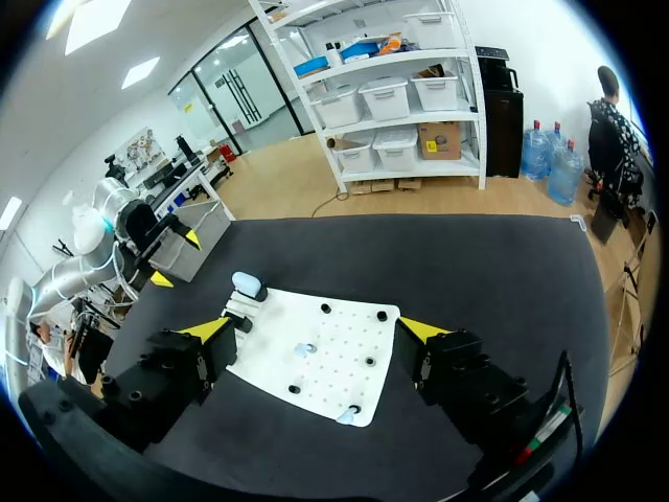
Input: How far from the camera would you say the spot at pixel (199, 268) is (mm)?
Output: About 510 millimeters.
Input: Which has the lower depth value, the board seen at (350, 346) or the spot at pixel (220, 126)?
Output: The board seen at (350, 346).
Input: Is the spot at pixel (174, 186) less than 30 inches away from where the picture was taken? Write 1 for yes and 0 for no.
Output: 0
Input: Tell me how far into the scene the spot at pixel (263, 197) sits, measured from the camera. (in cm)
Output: About 238.4 centimeters.
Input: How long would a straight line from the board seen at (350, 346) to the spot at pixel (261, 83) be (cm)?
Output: About 408.0 centimeters.
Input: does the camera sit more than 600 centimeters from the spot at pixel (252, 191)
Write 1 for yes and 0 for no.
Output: 0
